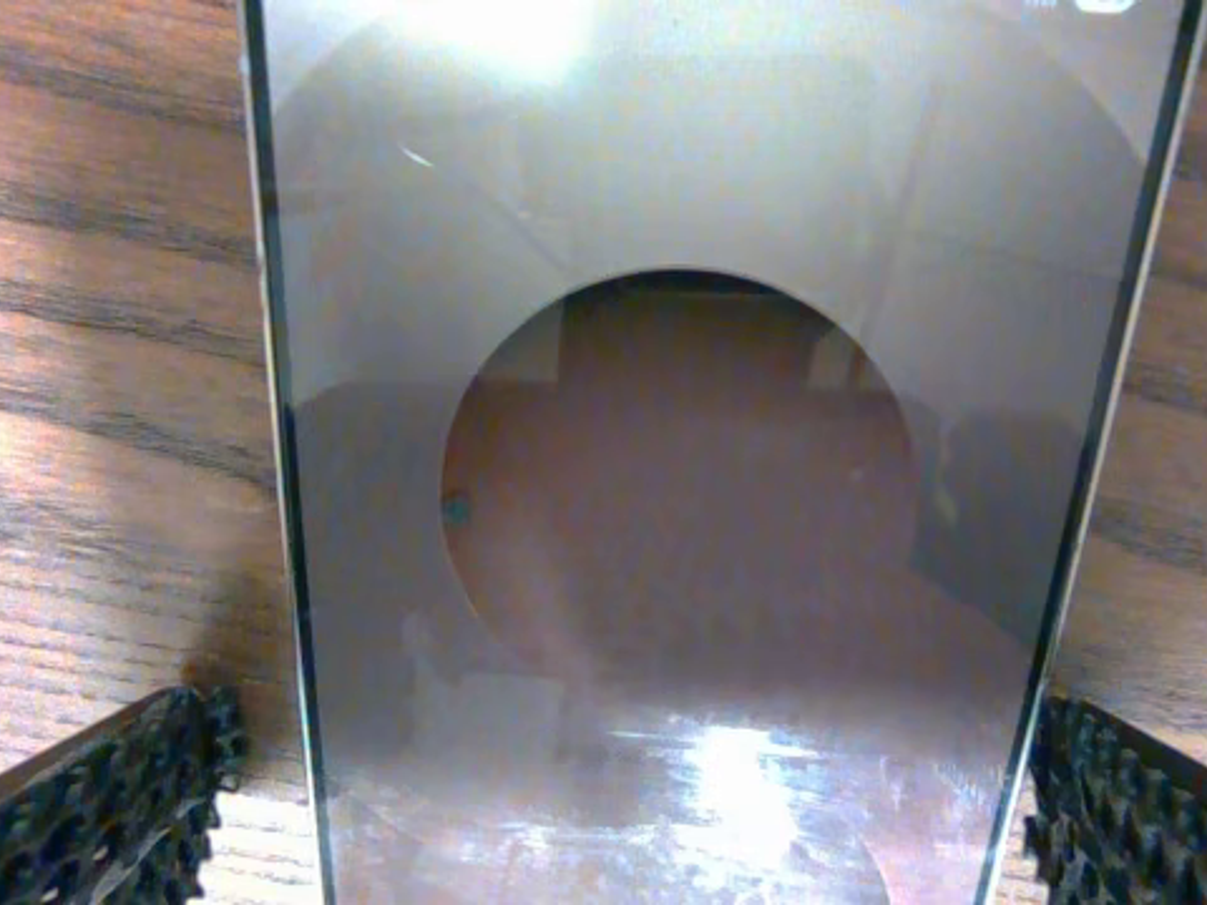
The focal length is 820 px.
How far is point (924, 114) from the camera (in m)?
0.07
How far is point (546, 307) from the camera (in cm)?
7.4
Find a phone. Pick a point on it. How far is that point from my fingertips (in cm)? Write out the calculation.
Where the fingertips would meet: pixel (636, 742), depth: about 9.5 cm
Phone: pixel (702, 250), depth: about 7.2 cm
Ahead = object depth - fingertip depth = 7.2 - 9.5 = -2.3 cm
Right of the fingertips: about 0.6 cm
Down from the fingertips: about -5.2 cm
Total distance = sqrt(ahead^2 + right^2 + down^2) = sqrt((-2.3)^2 + 0.6^2 + (-5.2)^2) = 5.7 cm
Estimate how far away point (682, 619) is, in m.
0.08
